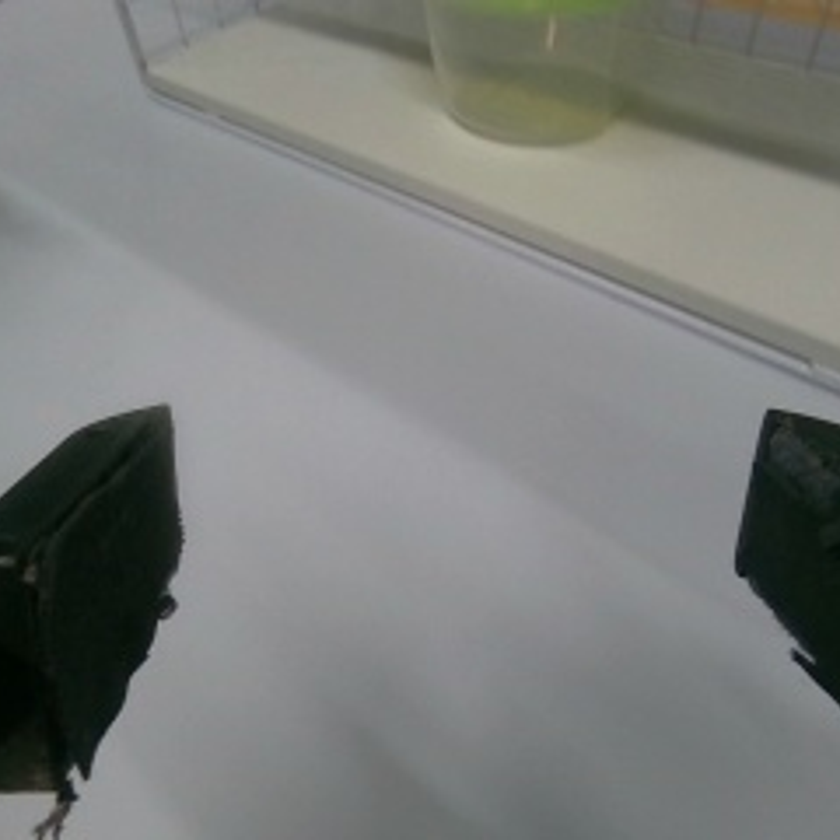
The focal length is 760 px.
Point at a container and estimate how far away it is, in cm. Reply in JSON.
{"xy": [523, 50], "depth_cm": 26.5}
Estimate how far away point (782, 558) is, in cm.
8.0
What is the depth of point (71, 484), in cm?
7.4
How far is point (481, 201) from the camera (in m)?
0.28
